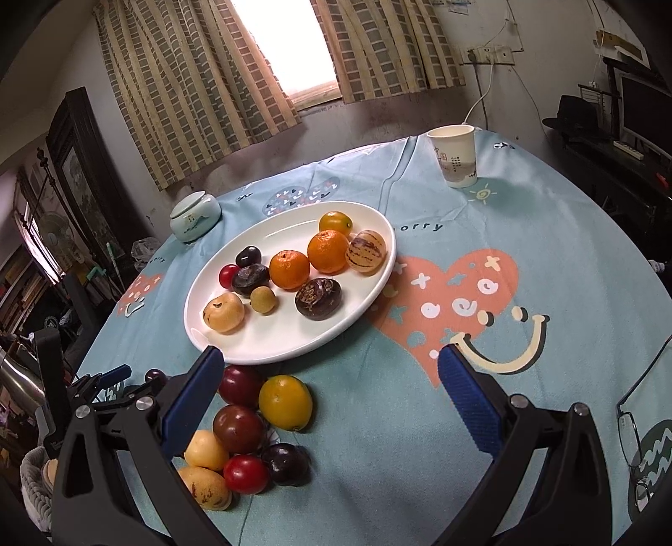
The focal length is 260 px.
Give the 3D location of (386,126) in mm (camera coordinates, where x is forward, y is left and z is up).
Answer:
(931, -223, 613)

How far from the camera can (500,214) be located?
0.819 ft

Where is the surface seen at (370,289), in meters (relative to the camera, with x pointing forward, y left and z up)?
(0.238, -0.035, -0.014)

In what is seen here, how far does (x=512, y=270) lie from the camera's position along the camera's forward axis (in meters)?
0.194

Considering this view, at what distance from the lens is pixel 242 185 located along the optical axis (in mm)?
1188

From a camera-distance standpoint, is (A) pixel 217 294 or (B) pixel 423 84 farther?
(B) pixel 423 84

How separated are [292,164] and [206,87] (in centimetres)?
55.0

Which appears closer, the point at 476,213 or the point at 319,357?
the point at 319,357

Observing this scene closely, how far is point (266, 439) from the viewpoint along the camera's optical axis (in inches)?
6.49

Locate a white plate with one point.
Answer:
[380,235]

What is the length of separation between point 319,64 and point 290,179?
670mm

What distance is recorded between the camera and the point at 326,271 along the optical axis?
27.1cm

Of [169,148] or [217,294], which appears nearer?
[217,294]

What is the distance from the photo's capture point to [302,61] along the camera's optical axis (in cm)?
78.3

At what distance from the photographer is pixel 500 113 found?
760 millimetres

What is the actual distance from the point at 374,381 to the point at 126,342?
0.413 metres

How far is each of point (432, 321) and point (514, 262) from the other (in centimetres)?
10.2

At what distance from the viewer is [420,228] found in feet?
0.955
